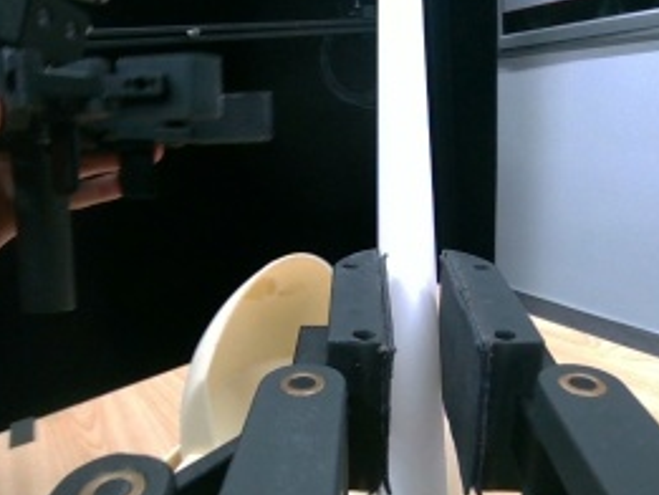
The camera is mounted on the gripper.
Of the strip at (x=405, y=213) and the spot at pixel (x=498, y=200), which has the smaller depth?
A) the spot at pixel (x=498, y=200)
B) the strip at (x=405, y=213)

B

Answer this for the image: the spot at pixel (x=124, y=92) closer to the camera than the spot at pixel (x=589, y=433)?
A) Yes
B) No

B

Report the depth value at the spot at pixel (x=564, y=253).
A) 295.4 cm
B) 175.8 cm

B

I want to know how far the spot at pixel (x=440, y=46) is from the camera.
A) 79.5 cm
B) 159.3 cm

B

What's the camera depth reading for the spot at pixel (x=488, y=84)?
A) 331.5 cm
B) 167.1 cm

B

